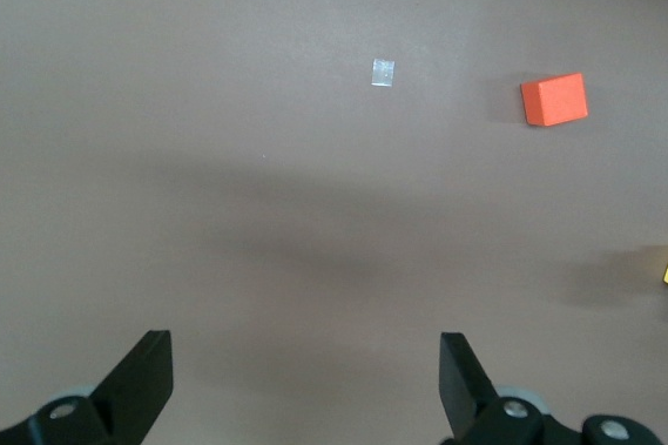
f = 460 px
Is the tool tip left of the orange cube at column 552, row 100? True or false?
True.
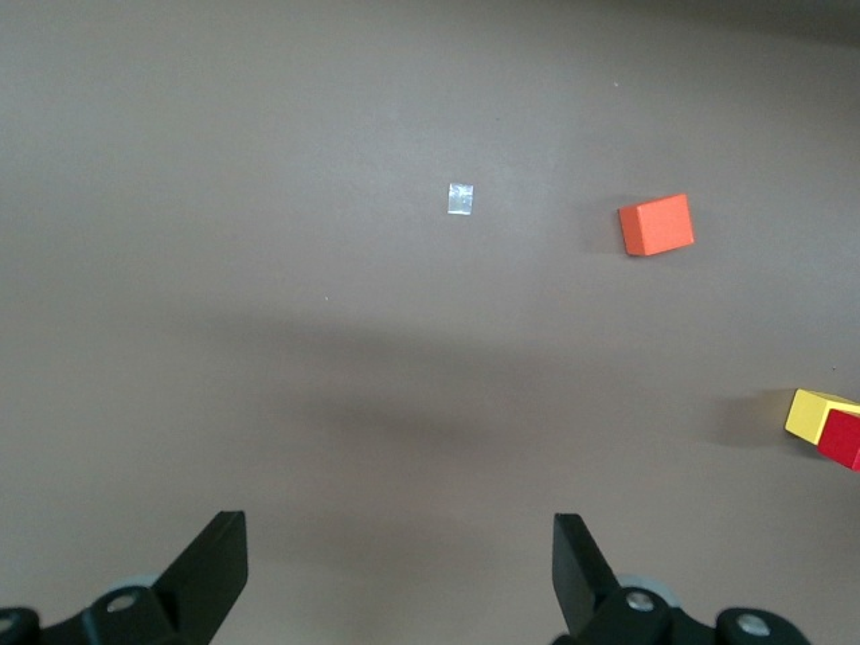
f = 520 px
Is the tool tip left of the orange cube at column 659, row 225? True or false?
True.
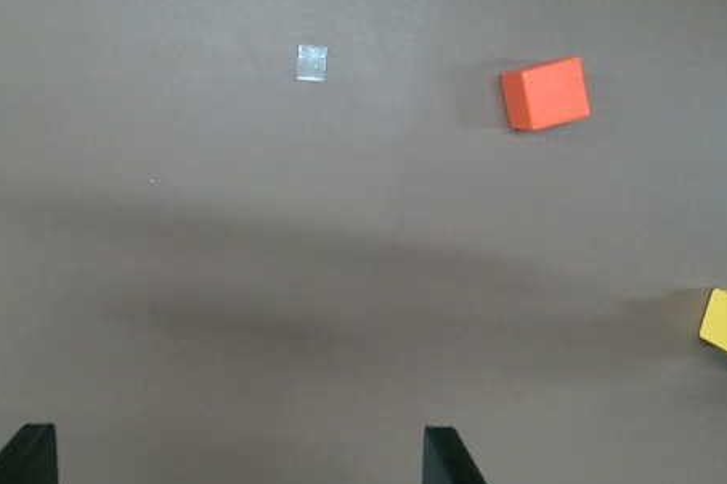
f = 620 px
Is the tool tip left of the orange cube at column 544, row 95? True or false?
True.
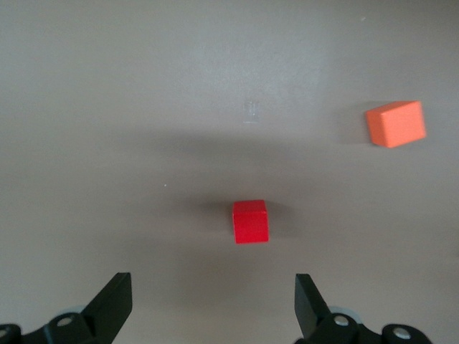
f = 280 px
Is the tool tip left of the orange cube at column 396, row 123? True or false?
True.
